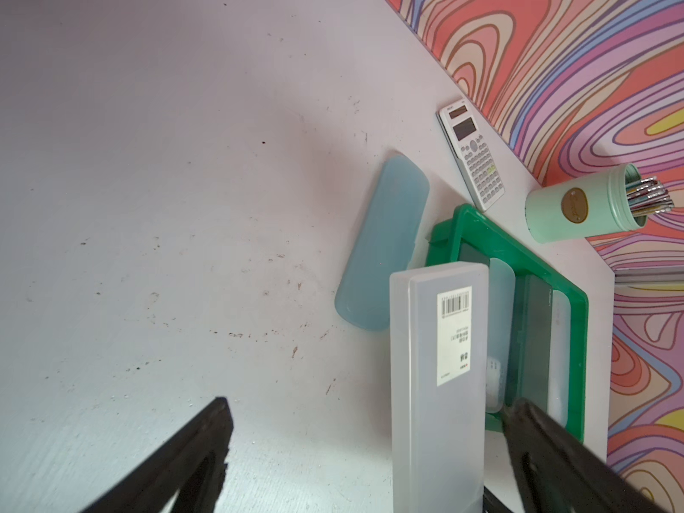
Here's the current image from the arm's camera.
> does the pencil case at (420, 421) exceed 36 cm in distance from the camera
No.
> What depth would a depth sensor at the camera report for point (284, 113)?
Roughly 32.5 cm from the viewpoint.
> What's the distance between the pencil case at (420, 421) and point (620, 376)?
My estimate is 84.3 cm.
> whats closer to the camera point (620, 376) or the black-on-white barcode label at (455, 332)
The black-on-white barcode label at (455, 332) is the nearer one.
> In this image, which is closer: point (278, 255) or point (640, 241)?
I'd say point (278, 255).
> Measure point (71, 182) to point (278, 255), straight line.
They're about 16.5 cm apart.
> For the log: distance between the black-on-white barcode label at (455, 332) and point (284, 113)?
27.7 cm
